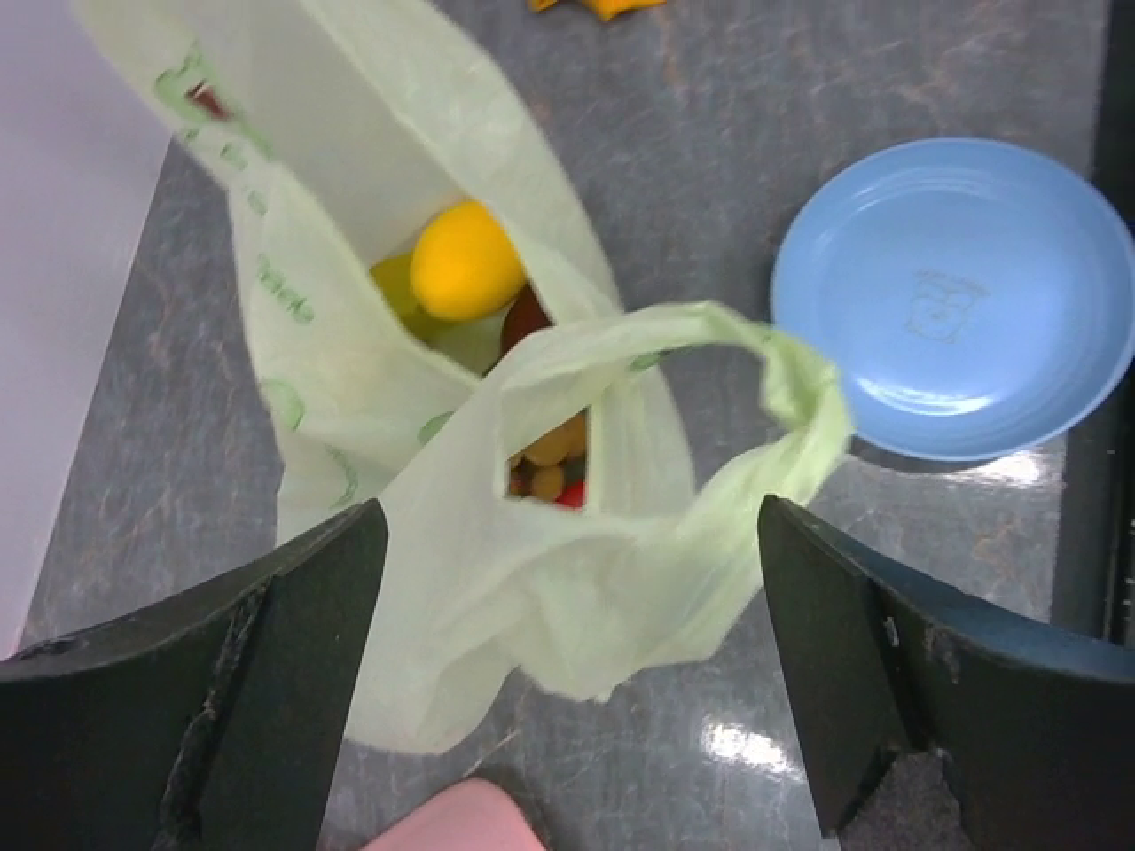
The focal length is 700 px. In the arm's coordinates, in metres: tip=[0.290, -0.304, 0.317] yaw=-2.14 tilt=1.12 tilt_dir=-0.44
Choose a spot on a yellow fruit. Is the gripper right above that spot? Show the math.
Yellow fruit: at (467, 273)
Spot straight below the gripper: (613, 529)
Error right in the picture: about -0.122 m
Error up in the picture: about 0.163 m
Picture right, in the arm's axes = (cos(yaw), sin(yaw)) = (cos(-2.14), sin(-2.14)) = (-0.539, -0.842)
Picture up, in the arm's axes = (-sin(yaw), cos(yaw)) = (0.842, -0.539)
Move = error right * picture right + error up * picture up = -0.122 * (-0.539, -0.842) + 0.163 * (0.842, -0.539) = (0.203, 0.015) m
Target = tip + move = (0.290, -0.304) + (0.203, 0.015) = (0.493, -0.289) m
Distance to move = sqrt(0.203^2 + 0.015^2) = 0.204 m
Lined up (within 0.02 m)? 0.204 >= 0.02, so no
